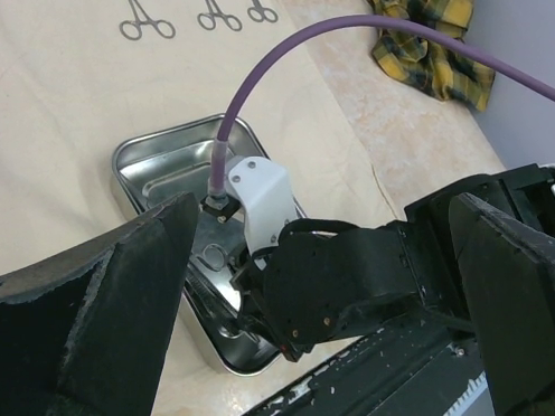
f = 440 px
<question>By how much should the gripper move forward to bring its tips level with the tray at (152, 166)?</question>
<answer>~0.194 metres.</answer>
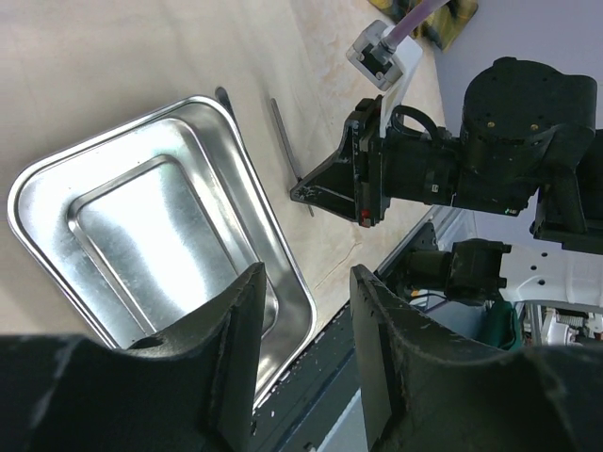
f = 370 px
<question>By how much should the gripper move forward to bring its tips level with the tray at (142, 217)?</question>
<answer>~0.101 metres.</answer>
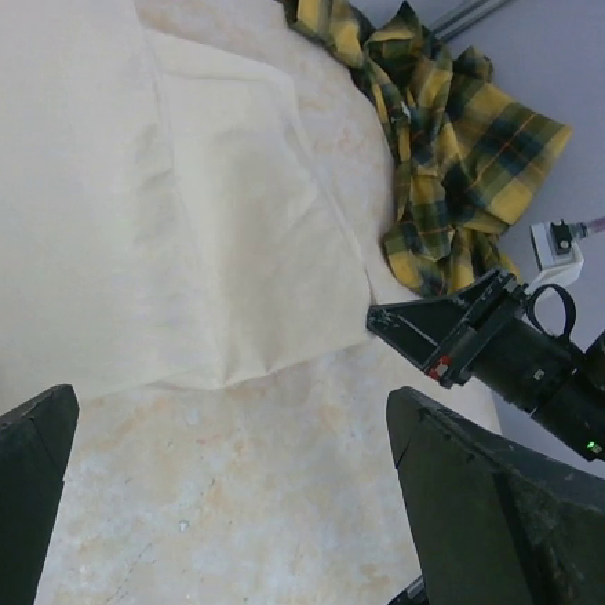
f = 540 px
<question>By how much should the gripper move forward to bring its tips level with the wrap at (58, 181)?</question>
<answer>~0.206 metres.</answer>
